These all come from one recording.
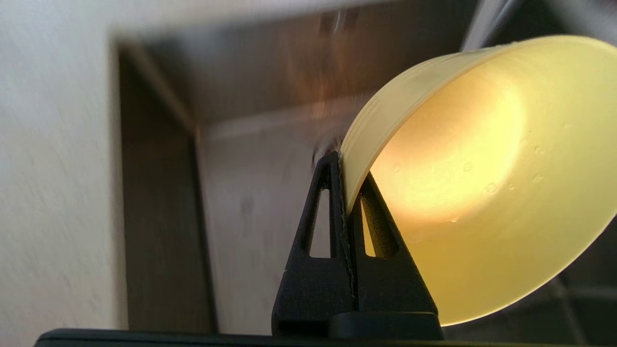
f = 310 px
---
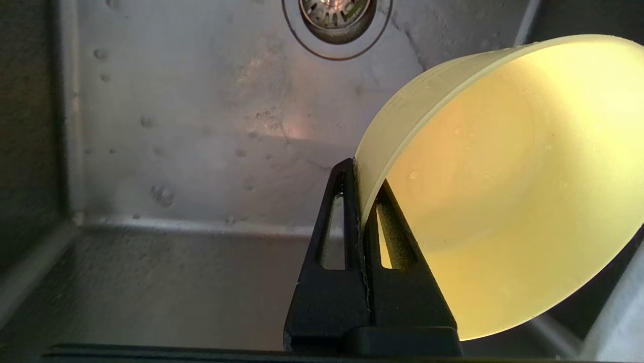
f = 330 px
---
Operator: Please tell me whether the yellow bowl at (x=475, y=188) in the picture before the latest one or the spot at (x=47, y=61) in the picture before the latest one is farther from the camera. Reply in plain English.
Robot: The spot at (x=47, y=61) in the picture before the latest one, it's more distant.
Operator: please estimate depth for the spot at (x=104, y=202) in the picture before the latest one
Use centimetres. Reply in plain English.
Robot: It's 24.2 cm away.
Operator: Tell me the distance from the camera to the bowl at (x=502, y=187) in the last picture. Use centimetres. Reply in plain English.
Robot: Its depth is about 18.4 cm.
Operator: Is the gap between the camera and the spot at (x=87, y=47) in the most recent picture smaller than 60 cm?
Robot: yep
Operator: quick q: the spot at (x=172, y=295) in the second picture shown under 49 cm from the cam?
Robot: yep
